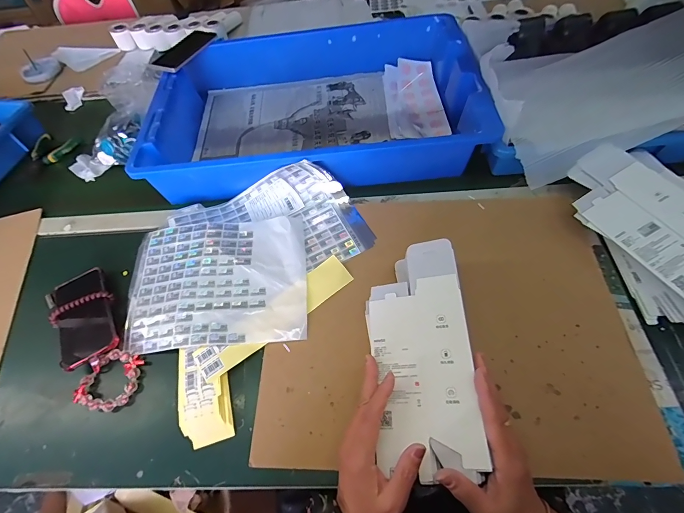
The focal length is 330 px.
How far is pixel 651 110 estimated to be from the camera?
1.852ft

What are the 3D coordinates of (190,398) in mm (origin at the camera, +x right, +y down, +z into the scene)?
(-209, 195, 452)

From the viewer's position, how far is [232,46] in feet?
2.52

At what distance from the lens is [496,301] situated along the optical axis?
49.9cm

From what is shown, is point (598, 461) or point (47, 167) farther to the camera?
point (47, 167)

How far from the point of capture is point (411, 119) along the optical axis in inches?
27.65

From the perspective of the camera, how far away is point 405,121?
70.0 centimetres

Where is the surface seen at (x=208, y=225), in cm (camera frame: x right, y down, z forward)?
(-23.9, -5.6, 58.6)

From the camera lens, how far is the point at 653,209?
47.4 cm

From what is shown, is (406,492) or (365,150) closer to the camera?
(406,492)

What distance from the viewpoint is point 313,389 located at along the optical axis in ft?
1.49

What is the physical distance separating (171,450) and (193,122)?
2.192 ft

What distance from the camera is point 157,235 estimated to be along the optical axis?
594mm

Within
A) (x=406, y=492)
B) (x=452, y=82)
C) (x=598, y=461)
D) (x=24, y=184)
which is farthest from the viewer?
(x=24, y=184)

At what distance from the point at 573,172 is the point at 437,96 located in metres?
0.34

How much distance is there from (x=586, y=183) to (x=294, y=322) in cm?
51.1

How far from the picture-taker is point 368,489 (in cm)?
33.1

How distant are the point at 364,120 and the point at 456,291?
485 mm

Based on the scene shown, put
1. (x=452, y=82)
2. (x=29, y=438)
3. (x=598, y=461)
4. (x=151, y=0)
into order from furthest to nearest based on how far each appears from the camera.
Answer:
(x=151, y=0) → (x=452, y=82) → (x=29, y=438) → (x=598, y=461)

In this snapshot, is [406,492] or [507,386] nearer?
[406,492]

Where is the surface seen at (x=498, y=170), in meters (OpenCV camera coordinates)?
(0.285, -0.157, 0.598)

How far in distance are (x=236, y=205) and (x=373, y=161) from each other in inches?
10.71

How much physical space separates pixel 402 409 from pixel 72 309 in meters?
0.52
